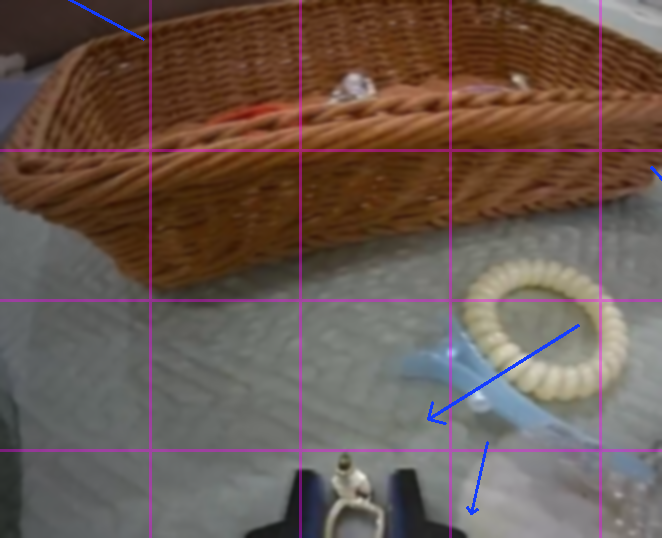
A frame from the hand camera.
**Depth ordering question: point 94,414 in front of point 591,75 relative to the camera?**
yes

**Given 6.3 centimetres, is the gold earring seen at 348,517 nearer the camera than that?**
no

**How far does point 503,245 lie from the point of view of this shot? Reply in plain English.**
Roughly 19.0 centimetres.

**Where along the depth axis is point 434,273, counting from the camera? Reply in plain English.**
17.9 centimetres.

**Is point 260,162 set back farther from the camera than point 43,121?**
no

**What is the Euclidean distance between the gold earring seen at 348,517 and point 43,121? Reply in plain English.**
About 15.7 centimetres.

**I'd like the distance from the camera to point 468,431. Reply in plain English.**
Approximately 13.2 centimetres.

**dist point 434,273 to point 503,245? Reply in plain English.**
I get 3.3 centimetres.

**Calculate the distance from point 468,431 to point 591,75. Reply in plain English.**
Around 22.6 centimetres, point to point.

